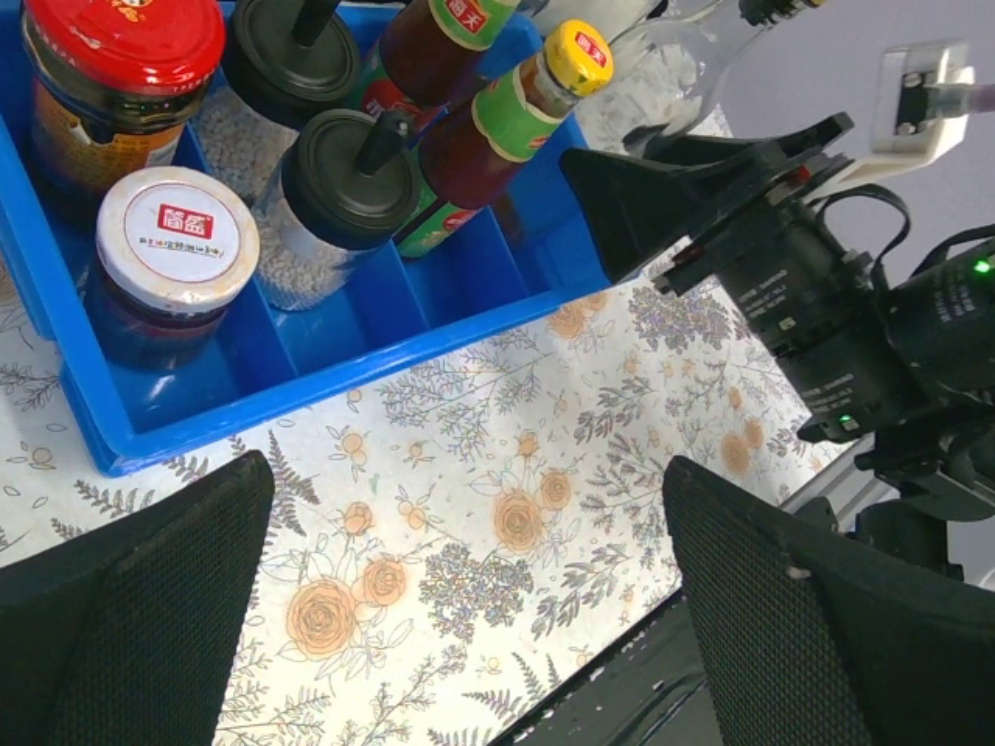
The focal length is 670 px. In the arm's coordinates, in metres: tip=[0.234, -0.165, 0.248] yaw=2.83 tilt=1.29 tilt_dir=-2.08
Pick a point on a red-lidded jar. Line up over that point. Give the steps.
Red-lidded jar: pixel (125, 53)
Where the gripper would land: (207, 554)
Error right in the image ≈ -0.084 m
Error up in the image ≈ 0.154 m
Image right, in the arm's axes = (cos(yaw), sin(yaw)) = (cos(2.83), sin(2.83)) = (-0.952, 0.307)
Image up, in the arm's axes = (-sin(yaw), cos(yaw)) = (-0.307, -0.952)
Move = error right × image right + error up × image up = -0.084 × (-0.952, 0.307) + 0.154 × (-0.307, -0.952) = (0.033, -0.172) m
New position = tip + move = (0.234, -0.165) + (0.033, -0.172) = (0.267, -0.337) m
Distance to move = √(0.033² + (-0.172)²) = 0.175 m
Lined up before moving (within 0.02 m)? 0.175 ≥ 0.02, so no
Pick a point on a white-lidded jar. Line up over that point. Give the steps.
White-lidded jar: pixel (176, 224)
Where the gripper would land: (207, 554)
Error right in the image ≈ -0.053 m
Error up in the image ≈ 0.118 m
Image right, in the arm's axes = (cos(yaw), sin(yaw)) = (cos(2.83), sin(2.83)) = (-0.952, 0.307)
Image up, in the arm's axes = (-sin(yaw), cos(yaw)) = (-0.307, -0.952)
Move = error right × image right + error up × image up = -0.053 × (-0.952, 0.307) + 0.118 × (-0.307, -0.952) = (0.014, -0.129) m
New position = tip + move = (0.234, -0.165) + (0.014, -0.129) = (0.248, -0.294) m
Distance to move = √(0.014² + (-0.129)²) = 0.130 m
Lined up before moving (within 0.02 m)? 0.130 ≥ 0.02, so no
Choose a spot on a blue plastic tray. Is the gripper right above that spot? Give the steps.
Blue plastic tray: pixel (414, 310)
Where the gripper would land: (207, 554)
Error right in the image ≈ 0.078 m
Error up in the image ≈ 0.132 m
Image right, in the arm's axes = (cos(yaw), sin(yaw)) = (cos(2.83), sin(2.83)) = (-0.952, 0.307)
Image up, in the arm's axes = (-sin(yaw), cos(yaw)) = (-0.307, -0.952)
Move = error right × image right + error up × image up = 0.078 × (-0.952, 0.307) + 0.132 × (-0.307, -0.952) = (-0.115, -0.102) m
New position = tip + move = (0.234, -0.165) + (-0.115, -0.102) = (0.119, -0.267) m
Distance to move = √((-0.115)² + (-0.102)²) = 0.154 m
Lined up (within 0.02 m)? 0.154 ≥ 0.02, so no
